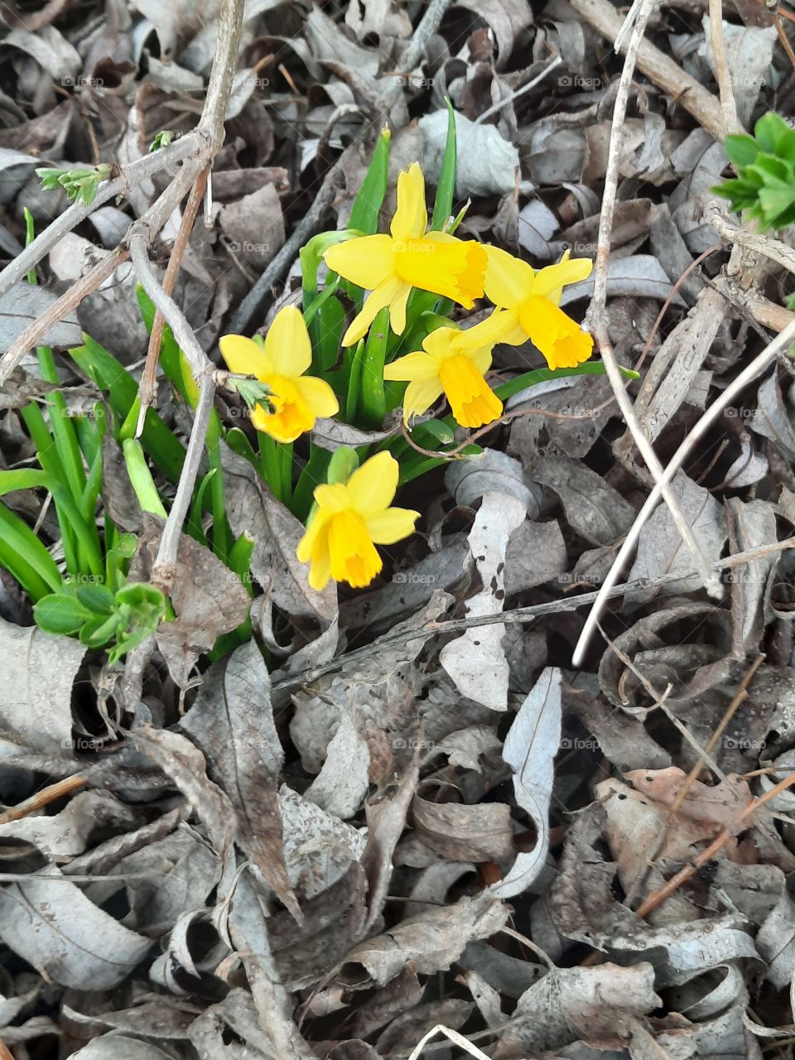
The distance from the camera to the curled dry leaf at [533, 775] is 40.9 cm.
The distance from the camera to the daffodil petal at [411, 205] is 35.7 cm.
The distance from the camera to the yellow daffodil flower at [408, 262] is 35.6 cm.
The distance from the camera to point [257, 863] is 38.1 cm.
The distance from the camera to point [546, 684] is 42.3 cm.
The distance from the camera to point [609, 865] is 40.2 cm.
